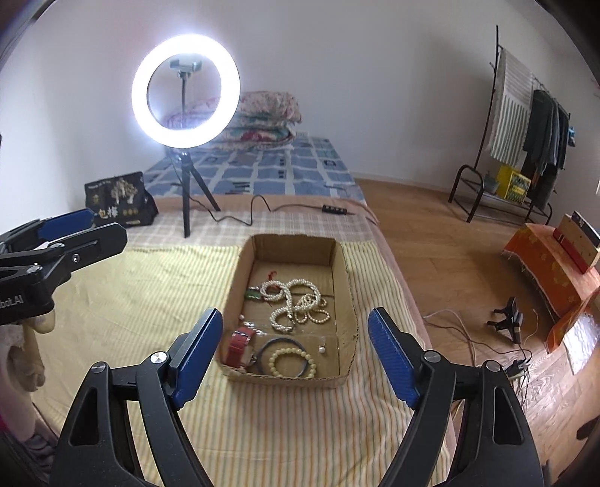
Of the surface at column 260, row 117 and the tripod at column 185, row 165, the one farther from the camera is the surface at column 260, row 117.
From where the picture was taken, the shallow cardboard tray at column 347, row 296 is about 336 mm away.
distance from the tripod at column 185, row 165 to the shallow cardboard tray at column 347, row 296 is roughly 454 mm
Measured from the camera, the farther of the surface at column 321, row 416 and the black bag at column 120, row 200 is the black bag at column 120, row 200.
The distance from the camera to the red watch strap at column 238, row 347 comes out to 254 mm.
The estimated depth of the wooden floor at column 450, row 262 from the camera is 1005 mm.
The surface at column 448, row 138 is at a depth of 1462 mm.
